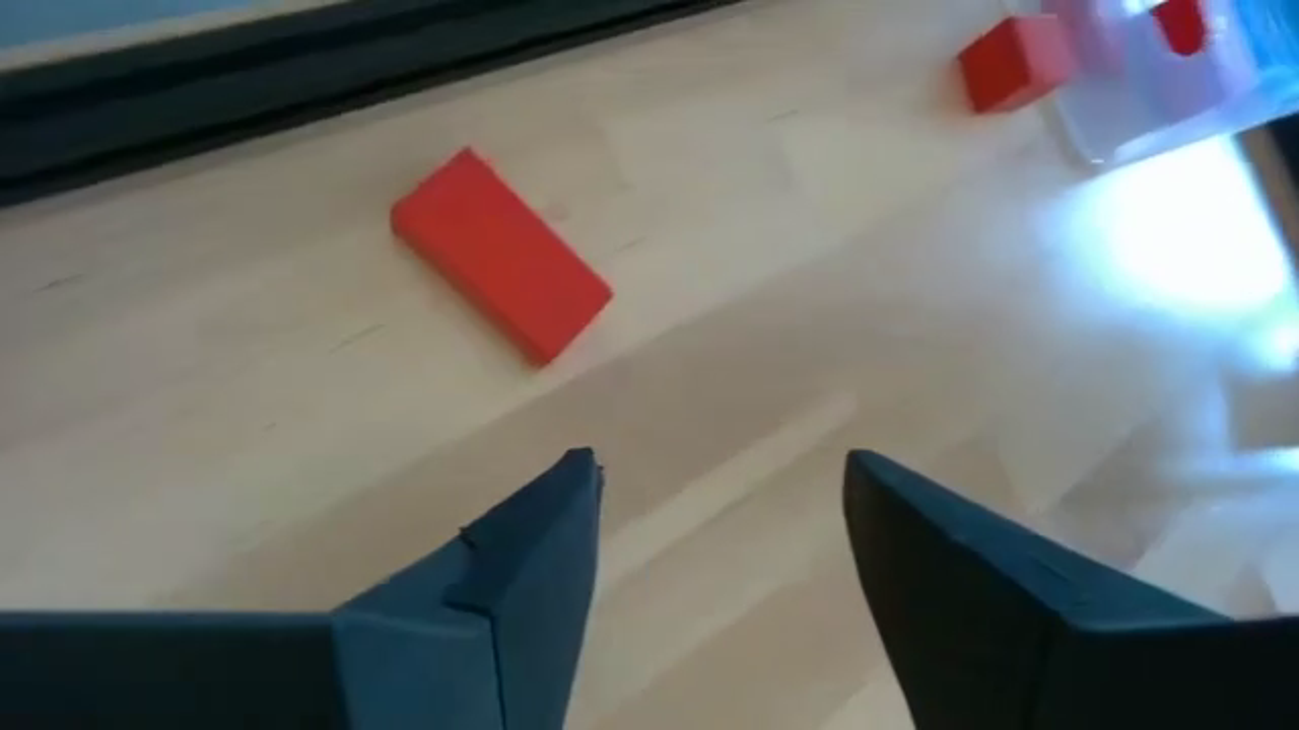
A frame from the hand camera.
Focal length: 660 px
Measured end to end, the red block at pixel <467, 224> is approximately 5.9 cm.
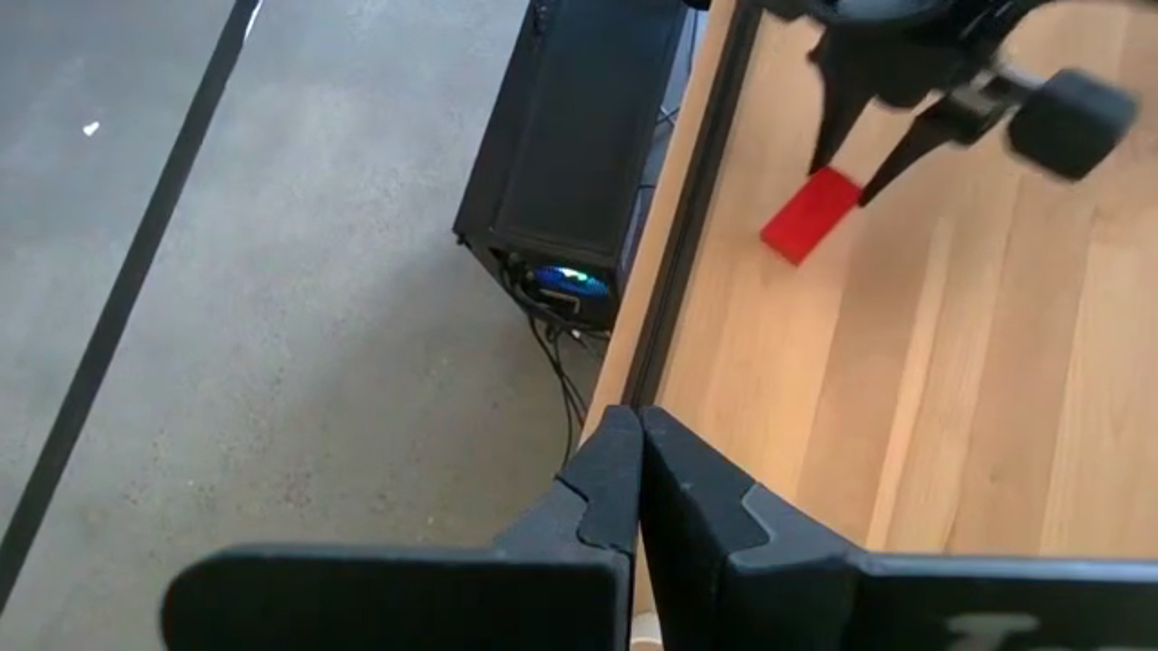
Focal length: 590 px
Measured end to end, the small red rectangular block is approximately 6.0 cm.
